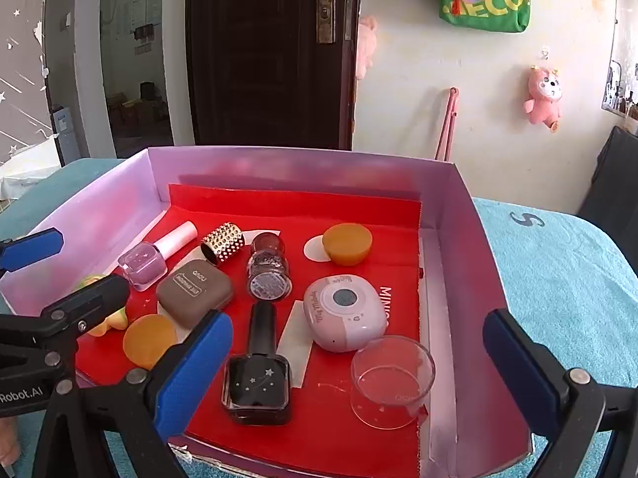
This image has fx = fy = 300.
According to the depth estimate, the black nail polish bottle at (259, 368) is 13.3 cm from the camera.
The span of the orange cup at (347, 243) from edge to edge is 3.6 cm.
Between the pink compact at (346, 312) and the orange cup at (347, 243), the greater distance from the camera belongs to the orange cup.
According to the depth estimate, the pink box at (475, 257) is 16.0 cm from the camera.
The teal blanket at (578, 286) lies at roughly 21.1 cm from the camera.
